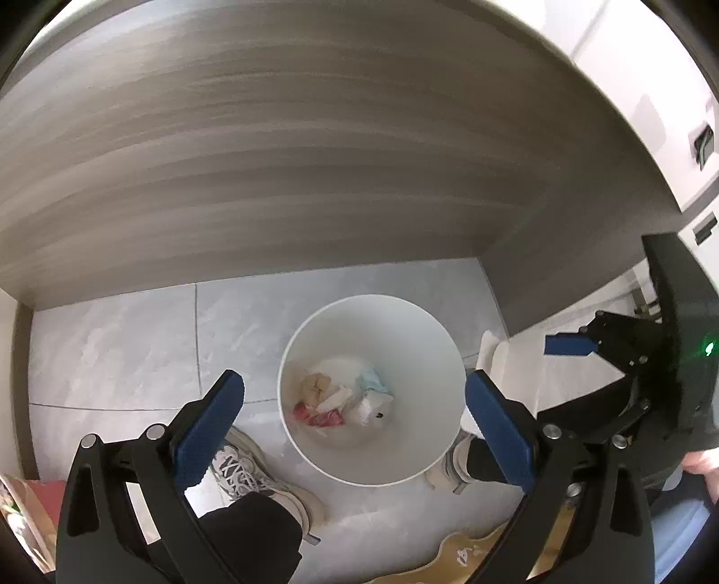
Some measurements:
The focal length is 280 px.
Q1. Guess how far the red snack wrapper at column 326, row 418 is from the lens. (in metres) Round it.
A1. 0.48 m

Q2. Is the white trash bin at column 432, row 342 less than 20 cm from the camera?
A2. no

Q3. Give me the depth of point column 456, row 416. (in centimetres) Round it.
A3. 32 cm

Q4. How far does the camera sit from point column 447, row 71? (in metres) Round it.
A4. 0.23 m

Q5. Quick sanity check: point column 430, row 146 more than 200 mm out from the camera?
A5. yes

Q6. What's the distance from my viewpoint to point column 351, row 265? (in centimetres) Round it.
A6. 67 cm

